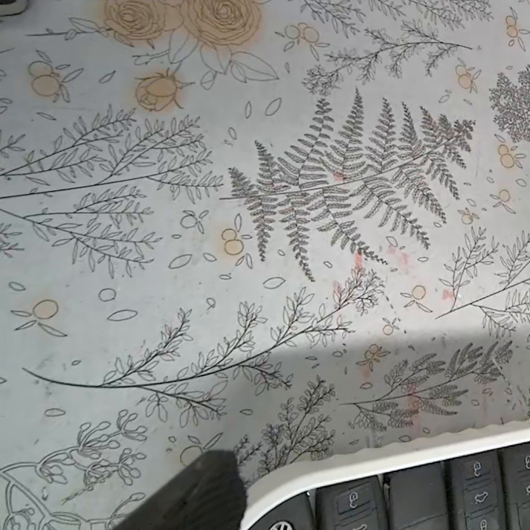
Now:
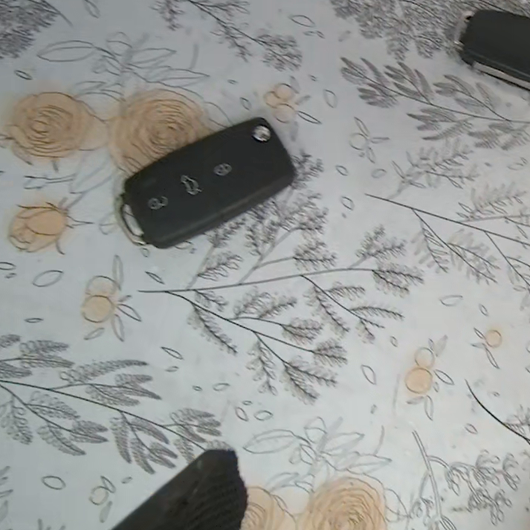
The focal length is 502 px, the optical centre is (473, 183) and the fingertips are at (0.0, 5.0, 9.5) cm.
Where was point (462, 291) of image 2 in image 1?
out of view
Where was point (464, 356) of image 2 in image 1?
[9, 345]
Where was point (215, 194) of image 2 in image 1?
out of view
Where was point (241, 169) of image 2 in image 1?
out of view
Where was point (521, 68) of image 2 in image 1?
out of view
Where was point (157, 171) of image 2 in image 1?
out of view
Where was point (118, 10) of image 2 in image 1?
out of view
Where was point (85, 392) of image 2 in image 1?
out of view
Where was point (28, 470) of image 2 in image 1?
out of view
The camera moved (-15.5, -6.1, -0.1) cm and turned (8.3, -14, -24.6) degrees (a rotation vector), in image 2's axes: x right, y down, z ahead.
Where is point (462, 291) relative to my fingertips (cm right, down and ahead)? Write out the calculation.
In image 1: out of view, so can't triangulate
Depth by eye ≈ 25.9 cm
Right of the camera ≈ -0.6 cm
Down from the camera ≈ 5.2 cm
Offset = (right, down, depth) − fingertips = (-0.6, 5.2, 25.9) − (0.0, 5.0, 9.5) = (-0.6, 0.2, 16.4) cm
Between the fingers? no
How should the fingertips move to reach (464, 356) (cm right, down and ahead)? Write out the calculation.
In image 1: (9, 345)
Lens distortion: small
Corrected for the turn = (9, 345) rotated by (-8.3, 14, 24.6) degrees = (153, 233)
Parallax in x = 153 − 464 = -311 px
Pixels from centre = 153 − 473 = -320 px
Depth = (focal length × move right − pixels from centre × move ahead) ÷ parallax = (502 × (-15.5) − (-320) × (-0.1)) ÷ (-311) = (-7781 − 32) ÷ (-311) = -7813 ÷ (-311) = 25.1 cm
Right of the camera ≈ -0.5 cm
Down from the camera ≈ 8.1 cm
Offset = (right, down, depth) − fingertips = (-0.5, 8.1, 25.1) − (0.0, 5.0, 9.5) = (-0.5, 3.1, 15.6) cm
Between the fingers? no
